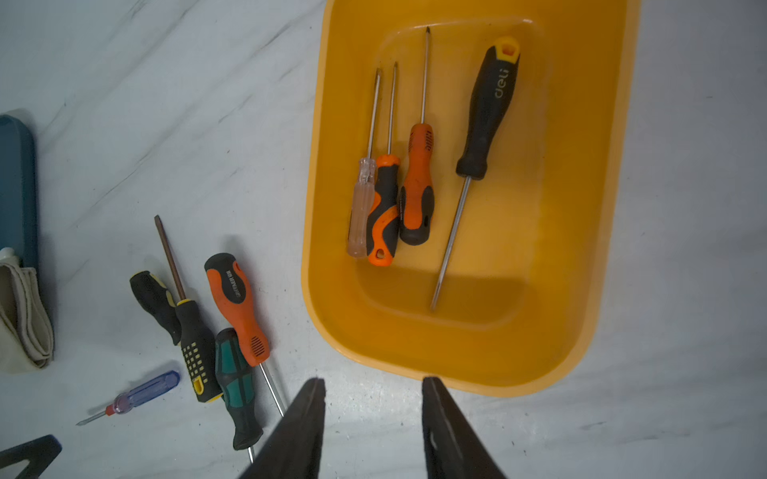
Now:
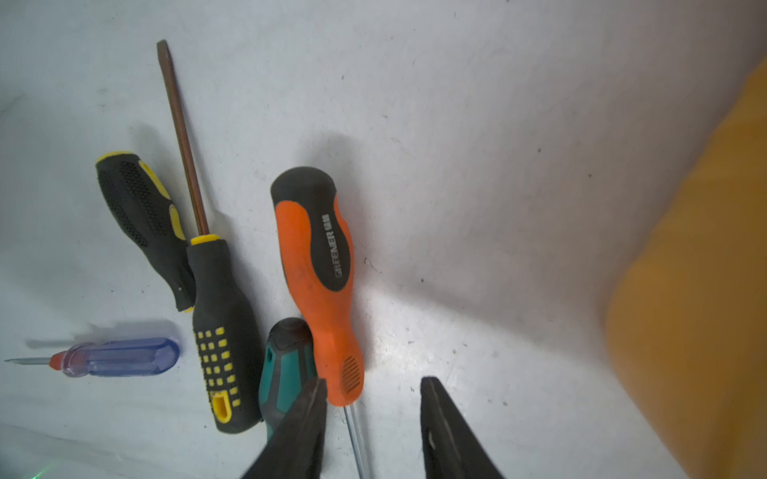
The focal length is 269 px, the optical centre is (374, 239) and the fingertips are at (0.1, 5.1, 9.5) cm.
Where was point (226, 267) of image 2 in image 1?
[196, 314]
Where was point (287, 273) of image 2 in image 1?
[216, 302]
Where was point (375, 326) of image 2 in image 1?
[270, 321]
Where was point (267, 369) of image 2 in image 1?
[216, 354]
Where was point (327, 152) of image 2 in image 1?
[232, 243]
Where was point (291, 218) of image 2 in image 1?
[213, 276]
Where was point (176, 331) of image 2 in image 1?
[177, 365]
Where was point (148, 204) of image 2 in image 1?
[155, 292]
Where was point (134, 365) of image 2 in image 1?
[154, 388]
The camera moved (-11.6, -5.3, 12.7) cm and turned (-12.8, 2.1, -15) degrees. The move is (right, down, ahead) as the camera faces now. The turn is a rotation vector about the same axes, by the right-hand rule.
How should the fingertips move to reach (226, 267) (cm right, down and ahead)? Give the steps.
Same point in image 1: (196, 314)
Lens distortion: small, but non-square pixels can throw off triangulation
Depth by eye: about 13.7 cm
Right of the camera = (x - centre x) * depth / focal length = (226 - 374) * 13.7 / 269 = -7.5 cm
Down from the camera = (y - centre y) * depth / focal length = (267 - 239) * 13.7 / 269 = 1.4 cm
Offset = (right, down, depth) - fingertips = (-7.5, 1.4, 13.7) - (0.1, 5.1, 9.5) = (-7.6, -3.7, 4.2) cm
Between the fingers? no
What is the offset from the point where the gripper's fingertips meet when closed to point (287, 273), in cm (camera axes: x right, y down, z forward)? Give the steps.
Same point in image 1: (216, 302)
Lens distortion: small
With the camera's turn undone = (216, 302) rotated by (12.8, -2.1, 15) degrees = (201, 198)
Disparity in x = 201 - 287 = -86 px
Pixels from centre = 201 - 374 = -173 px
Depth = (focal length * move right - pixels from centre * move ahead) / disparity = (269 * (-11.6) - (-173) * 12.7) / (-86) = (-3120.4 - (-2197.1)) / (-86) = -923.3 / (-86) = 10.7 cm
Right of the camera: about -3.4 cm
Down from the camera: about 1.2 cm
Offset = (right, down, depth) - fingertips = (-3.4, 1.2, 10.7) - (0.1, 5.1, 9.5) = (-3.5, -3.9, 1.2) cm
Between the fingers? no
